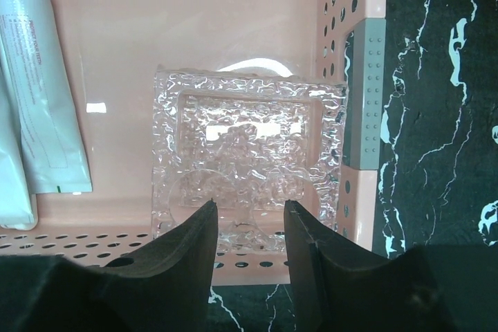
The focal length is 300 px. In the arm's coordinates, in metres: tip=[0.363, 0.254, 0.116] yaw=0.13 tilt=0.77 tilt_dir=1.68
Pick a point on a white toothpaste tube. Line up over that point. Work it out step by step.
White toothpaste tube: pixel (31, 57)
Where the gripper would land: (240, 196)
Offset right in the image ≈ -0.139 m
Offset up in the image ≈ 0.088 m
Image right, in the arm's axes = (cos(yaw), sin(yaw)) = (cos(0.13), sin(0.13)) = (0.992, 0.130)
Image up, in the arm's axes = (-sin(yaw), cos(yaw)) = (-0.130, 0.992)
Move = offset right × image right + offset up × image up = -0.139 × (0.992, 0.130) + 0.088 × (-0.130, 0.992) = (-0.149, 0.069) m
New position = tip + move = (0.363, 0.254) + (-0.149, 0.069) = (0.214, 0.323) m
Length of the move = √((-0.149)² + 0.069²) = 0.164 m
Lined up already (within 0.02 m)? 0.164 ≥ 0.02, so no
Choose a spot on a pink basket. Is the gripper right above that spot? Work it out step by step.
Pink basket: pixel (128, 36)
Where the gripper would land: (240, 196)
Offset right in the image ≈ -0.083 m
Offset up in the image ≈ 0.109 m
Image right, in the arm's axes = (cos(yaw), sin(yaw)) = (cos(0.13), sin(0.13)) = (0.992, 0.130)
Image up, in the arm's axes = (-sin(yaw), cos(yaw)) = (-0.130, 0.992)
Move = offset right × image right + offset up × image up = -0.083 × (0.992, 0.130) + 0.109 × (-0.130, 0.992) = (-0.097, 0.097) m
New position = tip + move = (0.363, 0.254) + (-0.097, 0.097) = (0.266, 0.351) m
Length of the move = √((-0.097)² + 0.097²) = 0.137 m
Lined up (within 0.02 m)? 0.137 ≥ 0.02, so no
